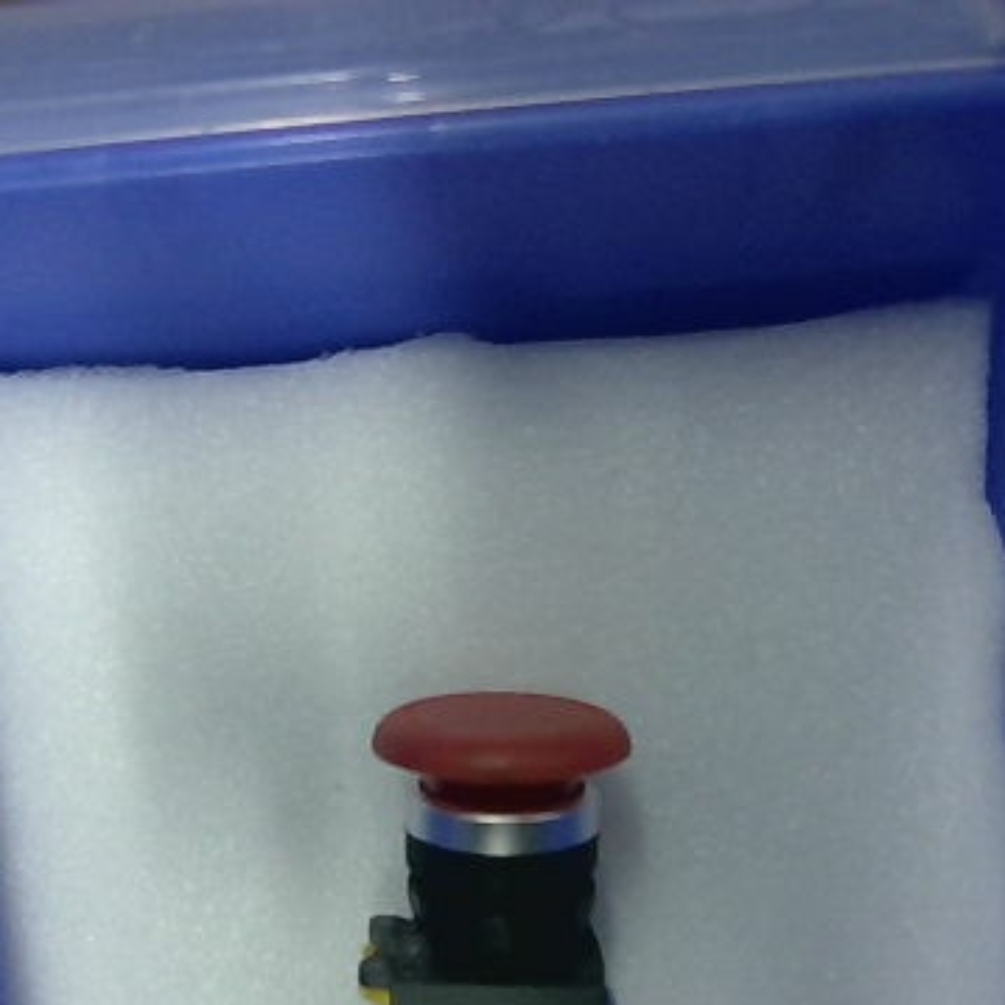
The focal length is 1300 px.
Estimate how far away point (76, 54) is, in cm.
17.8
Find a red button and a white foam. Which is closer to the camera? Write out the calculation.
Red button: pixel (485, 748), depth: about 17.9 cm
White foam: pixel (729, 538), depth: about 21.0 cm
Depths: 17.9 < 21.0
Closer to the camera: red button
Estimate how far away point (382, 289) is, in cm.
19.7
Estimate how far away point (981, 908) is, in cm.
21.6
